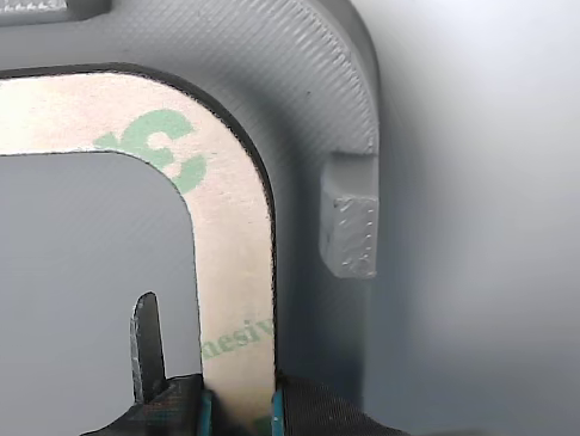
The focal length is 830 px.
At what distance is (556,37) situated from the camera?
0.17 meters

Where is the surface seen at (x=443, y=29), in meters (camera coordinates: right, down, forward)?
(0.034, -0.042, 0.174)

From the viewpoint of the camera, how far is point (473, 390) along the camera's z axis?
0.679ft

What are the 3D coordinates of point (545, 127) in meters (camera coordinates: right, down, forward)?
(0.059, -0.021, 0.180)

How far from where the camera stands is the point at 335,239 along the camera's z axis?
115mm

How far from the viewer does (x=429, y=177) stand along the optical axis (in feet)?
0.61

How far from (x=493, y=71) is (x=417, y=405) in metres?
0.09

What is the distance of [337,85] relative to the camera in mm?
127

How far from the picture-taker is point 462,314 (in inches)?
7.85

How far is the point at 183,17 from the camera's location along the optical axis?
0.407 ft

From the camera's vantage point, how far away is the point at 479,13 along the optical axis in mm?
172

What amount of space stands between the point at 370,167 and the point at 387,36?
61mm

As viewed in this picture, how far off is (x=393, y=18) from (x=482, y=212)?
5.0 cm

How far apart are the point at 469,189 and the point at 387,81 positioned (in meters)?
0.03

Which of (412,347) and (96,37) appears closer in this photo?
(96,37)

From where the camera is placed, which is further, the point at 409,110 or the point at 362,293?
the point at 409,110

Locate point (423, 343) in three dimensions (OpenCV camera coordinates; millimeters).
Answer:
(33, 31, 203)

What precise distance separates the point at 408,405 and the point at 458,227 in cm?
5.1

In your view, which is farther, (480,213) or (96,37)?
(480,213)

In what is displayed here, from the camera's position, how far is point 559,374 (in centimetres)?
20.3

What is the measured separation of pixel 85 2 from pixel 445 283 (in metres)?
0.12
